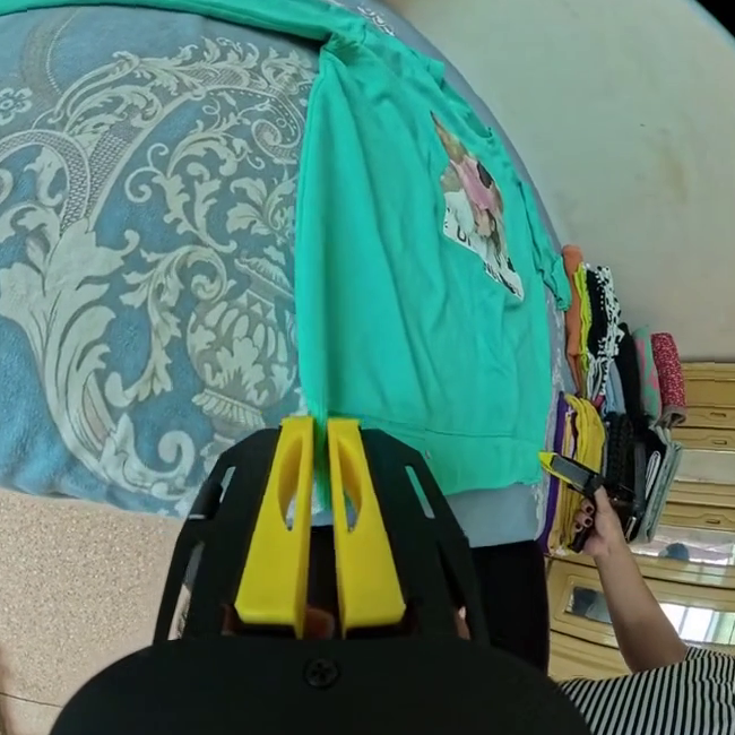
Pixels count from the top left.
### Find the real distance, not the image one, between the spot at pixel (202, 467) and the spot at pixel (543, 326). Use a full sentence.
The distance from the spot at pixel (202, 467) to the spot at pixel (543, 326) is 74.9 centimetres.

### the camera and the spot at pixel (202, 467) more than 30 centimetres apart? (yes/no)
No

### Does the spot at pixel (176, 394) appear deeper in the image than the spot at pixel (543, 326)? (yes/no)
No

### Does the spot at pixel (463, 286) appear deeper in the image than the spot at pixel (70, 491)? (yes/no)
Yes

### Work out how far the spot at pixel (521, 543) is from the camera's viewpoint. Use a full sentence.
The spot at pixel (521, 543) sits 65.3 centimetres from the camera.

